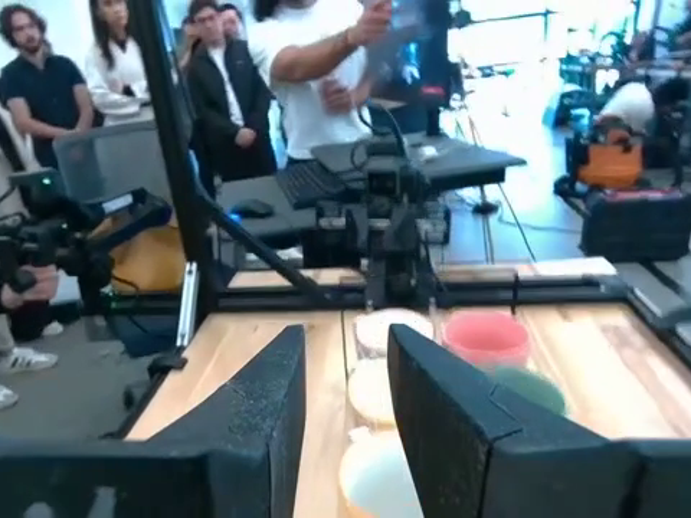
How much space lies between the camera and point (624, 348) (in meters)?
0.685

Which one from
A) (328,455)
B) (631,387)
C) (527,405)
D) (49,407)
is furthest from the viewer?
(49,407)

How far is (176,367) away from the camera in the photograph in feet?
2.348

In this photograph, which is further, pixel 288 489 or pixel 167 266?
pixel 167 266

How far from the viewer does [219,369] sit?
2.333 feet

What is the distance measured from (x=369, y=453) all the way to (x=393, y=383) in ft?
0.920

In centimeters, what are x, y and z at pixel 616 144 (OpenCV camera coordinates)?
(204.4, -86.8, 369.3)

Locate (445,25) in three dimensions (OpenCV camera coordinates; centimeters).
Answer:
(23.3, -55.1, 111.6)

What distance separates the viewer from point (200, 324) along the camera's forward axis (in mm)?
858

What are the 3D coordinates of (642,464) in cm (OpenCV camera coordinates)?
(2.3, 1.6, 3.8)

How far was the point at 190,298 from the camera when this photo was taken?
2.699 feet

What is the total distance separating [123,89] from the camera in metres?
2.744

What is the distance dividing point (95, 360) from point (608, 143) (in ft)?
12.511

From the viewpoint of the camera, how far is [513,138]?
488.4 centimetres

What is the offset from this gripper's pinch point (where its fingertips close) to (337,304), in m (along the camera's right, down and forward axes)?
(-0.018, 0.064, 0.742)

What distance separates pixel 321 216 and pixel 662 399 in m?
0.485

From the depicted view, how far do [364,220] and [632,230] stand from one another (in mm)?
2829

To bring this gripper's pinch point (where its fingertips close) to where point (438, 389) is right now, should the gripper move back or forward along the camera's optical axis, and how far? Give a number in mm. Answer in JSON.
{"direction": "back", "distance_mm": 33}

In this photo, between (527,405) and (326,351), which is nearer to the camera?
(527,405)

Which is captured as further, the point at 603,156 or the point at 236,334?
the point at 603,156

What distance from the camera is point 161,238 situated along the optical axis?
1536 millimetres

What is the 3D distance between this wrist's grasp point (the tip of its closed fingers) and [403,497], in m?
0.252

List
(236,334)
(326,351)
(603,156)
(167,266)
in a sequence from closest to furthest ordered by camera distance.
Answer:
1. (326,351)
2. (236,334)
3. (167,266)
4. (603,156)

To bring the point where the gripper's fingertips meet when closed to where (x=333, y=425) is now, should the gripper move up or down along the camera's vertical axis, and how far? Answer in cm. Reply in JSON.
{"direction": "down", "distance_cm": 18.7}

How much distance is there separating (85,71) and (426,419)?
329.5 cm

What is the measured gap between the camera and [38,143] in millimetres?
2670

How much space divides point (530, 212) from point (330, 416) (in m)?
3.464
